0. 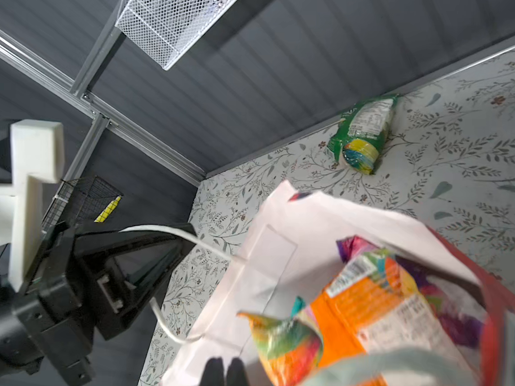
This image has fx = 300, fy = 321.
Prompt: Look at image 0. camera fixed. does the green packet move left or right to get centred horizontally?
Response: left

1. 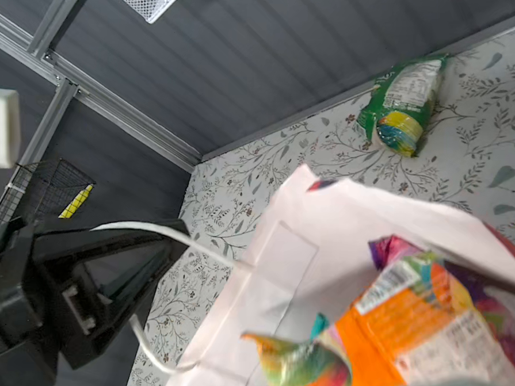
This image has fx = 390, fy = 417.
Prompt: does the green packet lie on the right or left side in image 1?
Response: right

